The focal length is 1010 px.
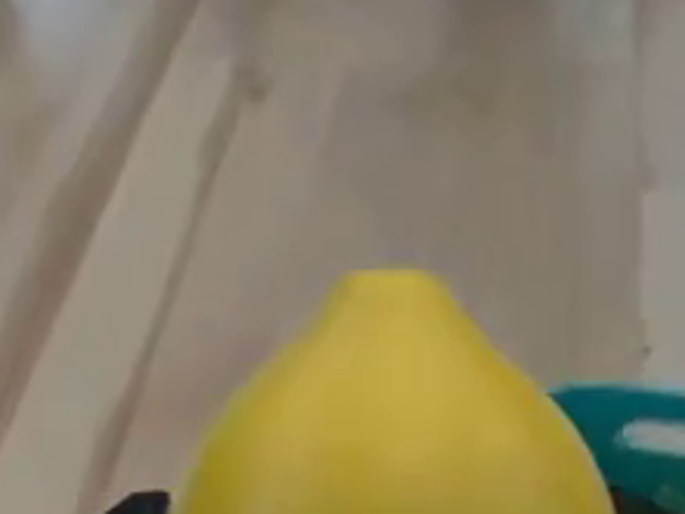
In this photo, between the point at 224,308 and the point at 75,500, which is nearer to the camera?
the point at 75,500

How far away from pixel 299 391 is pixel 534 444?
20 mm

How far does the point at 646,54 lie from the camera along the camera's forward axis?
0.517 metres

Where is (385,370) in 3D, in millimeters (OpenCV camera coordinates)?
(3, 9, 83)

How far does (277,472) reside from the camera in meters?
0.079

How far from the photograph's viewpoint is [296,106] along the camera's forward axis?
0.506m

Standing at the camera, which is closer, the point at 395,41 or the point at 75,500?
the point at 75,500

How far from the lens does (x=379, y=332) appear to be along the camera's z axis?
86 mm

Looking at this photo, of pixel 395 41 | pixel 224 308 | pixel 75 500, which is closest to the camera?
pixel 75 500

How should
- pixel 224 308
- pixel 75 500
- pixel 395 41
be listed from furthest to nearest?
pixel 395 41 → pixel 224 308 → pixel 75 500

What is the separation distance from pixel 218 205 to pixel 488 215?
12.0 centimetres

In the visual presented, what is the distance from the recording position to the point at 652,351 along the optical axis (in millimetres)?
384

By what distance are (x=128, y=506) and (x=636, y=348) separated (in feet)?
1.046

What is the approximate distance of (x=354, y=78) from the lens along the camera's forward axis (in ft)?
1.703

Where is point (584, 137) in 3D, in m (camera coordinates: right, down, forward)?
(0.110, -0.053, 0.476)

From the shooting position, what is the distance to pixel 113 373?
1.285 ft

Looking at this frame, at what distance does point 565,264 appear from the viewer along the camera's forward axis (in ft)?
1.374

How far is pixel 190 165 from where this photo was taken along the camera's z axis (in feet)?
1.573

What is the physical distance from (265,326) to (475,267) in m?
0.091

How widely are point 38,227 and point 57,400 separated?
0.104 m

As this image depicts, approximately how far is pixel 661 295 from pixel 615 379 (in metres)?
0.048

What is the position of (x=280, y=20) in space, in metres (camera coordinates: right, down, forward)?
(-0.035, -0.128, 0.563)
